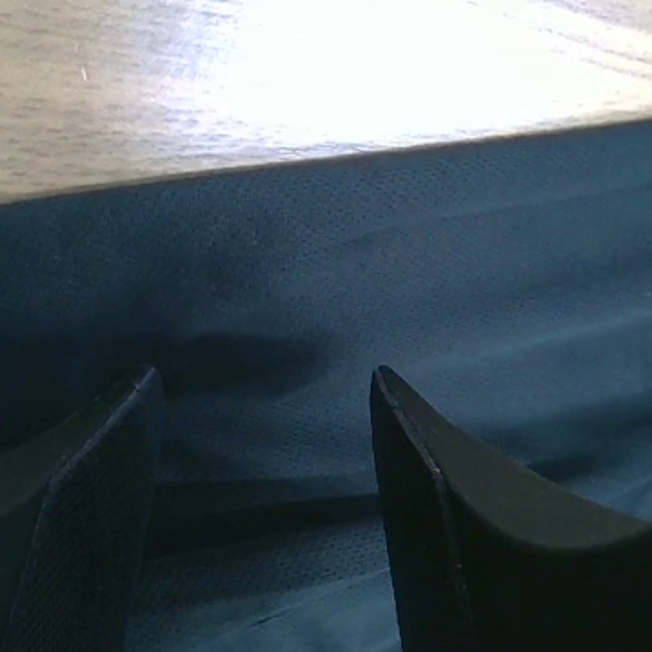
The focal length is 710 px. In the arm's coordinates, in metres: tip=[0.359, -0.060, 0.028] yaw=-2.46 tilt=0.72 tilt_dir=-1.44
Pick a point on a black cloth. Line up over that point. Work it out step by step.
Black cloth: at (632, 302)
Going straight down, the gripper lands at: (230, 352)
Gap right in the picture ≈ 0.128 m
Gap up in the picture ≈ -0.004 m
Picture right, in the arm's axes = (cos(yaw), sin(yaw)) = (cos(-2.46), sin(-2.46)) = (-0.777, -0.630)
Picture up, in the arm's axes = (-sin(yaw), cos(yaw)) = (0.630, -0.777)
Move = gap right * picture right + gap up * picture up = 0.128 * (-0.777, -0.630) + (-0.004) * (0.630, -0.777) = (-0.102, -0.078) m
Target = tip + move = (0.359, -0.060) + (-0.102, -0.078) = (0.257, -0.138) m
Distance to move = sqrt((-0.102)^2 + (-0.078)^2) = 0.128 m
Already lined up (within 0.02 m)? 0.128 >= 0.02, so no
